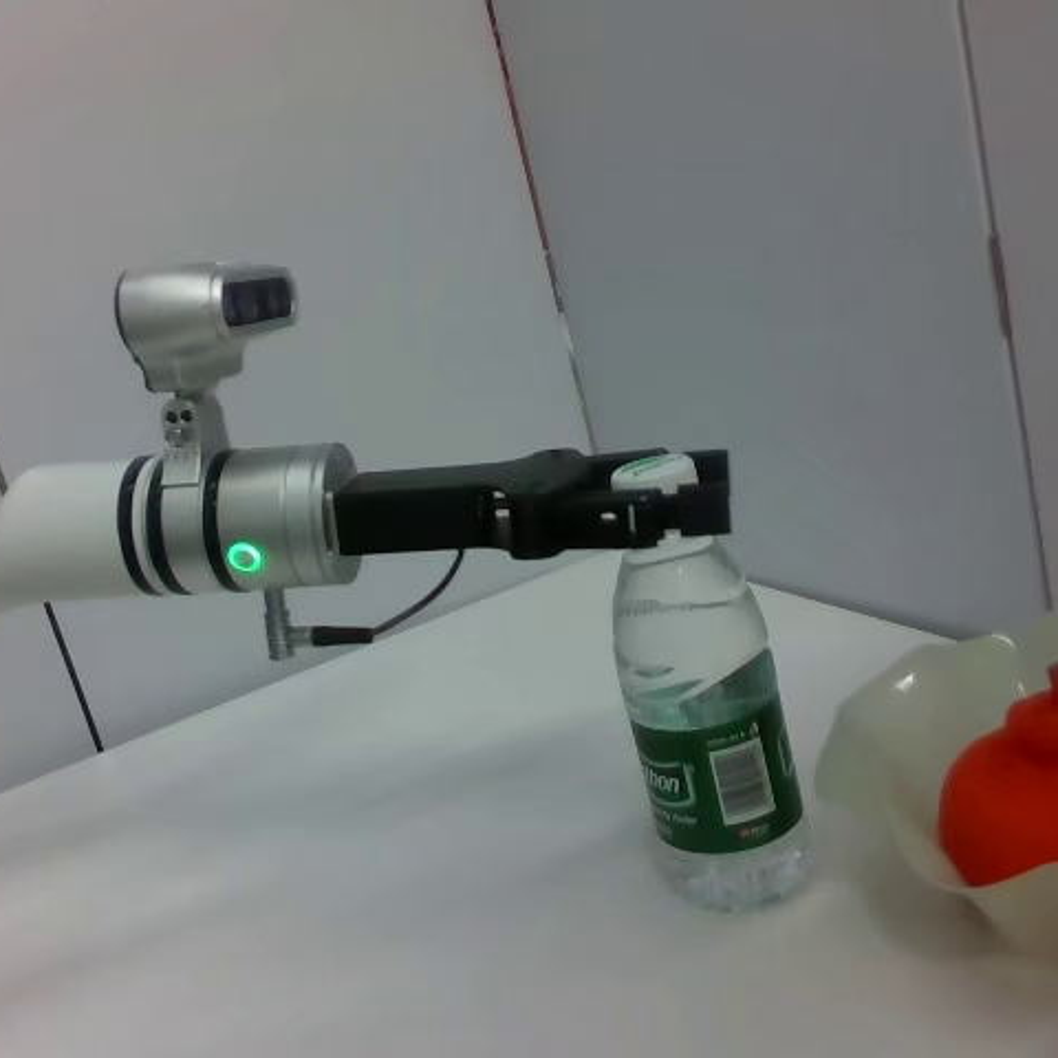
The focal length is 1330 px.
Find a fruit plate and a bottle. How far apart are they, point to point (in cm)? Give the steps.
Fruit plate: pixel (900, 728), depth ≈ 55.1 cm
Bottle: pixel (695, 666), depth ≈ 50.7 cm
Difference in the image plane ≈ 9.6 cm
Depth difference = 55.1 − 50.7 = 4.4 cm
Total distance = √(difference in the image plane² + depth difference²) = √(9.6² + 4.4²) = 10.6 cm
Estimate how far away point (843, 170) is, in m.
0.666
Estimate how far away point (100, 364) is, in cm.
85.2
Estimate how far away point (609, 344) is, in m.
0.935
